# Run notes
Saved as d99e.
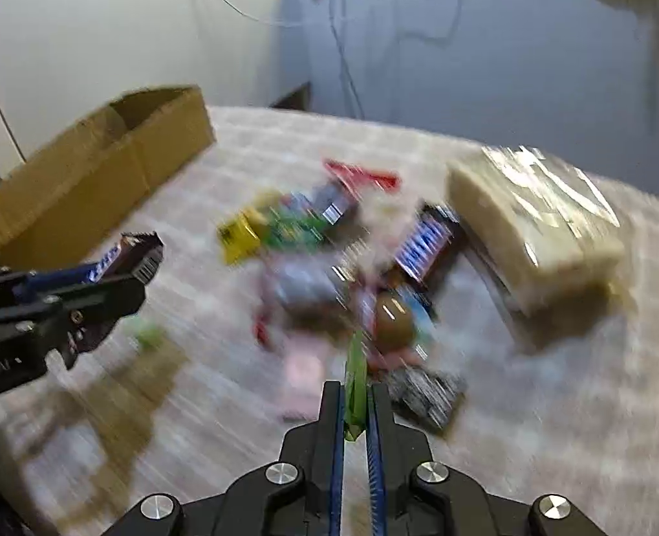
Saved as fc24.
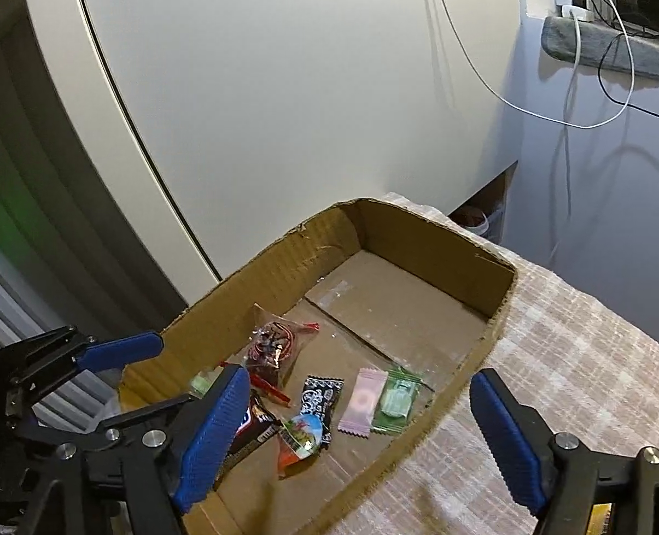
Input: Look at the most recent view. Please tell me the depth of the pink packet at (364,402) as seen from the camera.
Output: 21.4 cm.
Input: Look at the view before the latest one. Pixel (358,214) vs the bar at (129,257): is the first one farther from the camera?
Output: Yes.
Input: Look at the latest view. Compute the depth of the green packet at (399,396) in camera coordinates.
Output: 21.1 cm.
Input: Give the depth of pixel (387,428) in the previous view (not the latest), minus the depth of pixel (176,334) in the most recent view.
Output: -14.7 cm.
